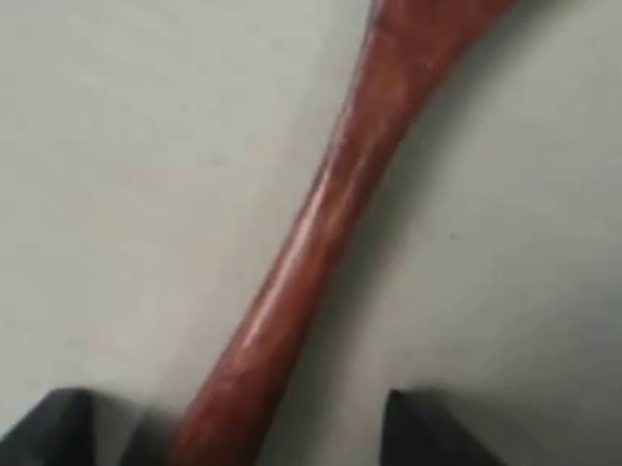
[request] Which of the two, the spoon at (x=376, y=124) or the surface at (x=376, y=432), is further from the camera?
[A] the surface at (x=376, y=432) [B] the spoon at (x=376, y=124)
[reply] [A]
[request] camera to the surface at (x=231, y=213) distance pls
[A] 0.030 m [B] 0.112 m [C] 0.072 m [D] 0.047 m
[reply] [B]
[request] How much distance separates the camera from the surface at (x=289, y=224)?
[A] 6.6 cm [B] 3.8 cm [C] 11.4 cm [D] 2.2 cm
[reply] [C]
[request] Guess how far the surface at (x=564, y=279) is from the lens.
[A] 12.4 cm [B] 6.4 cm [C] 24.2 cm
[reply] [A]
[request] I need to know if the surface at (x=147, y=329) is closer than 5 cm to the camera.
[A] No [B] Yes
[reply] [A]
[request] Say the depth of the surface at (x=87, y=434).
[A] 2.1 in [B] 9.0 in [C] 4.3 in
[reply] [C]
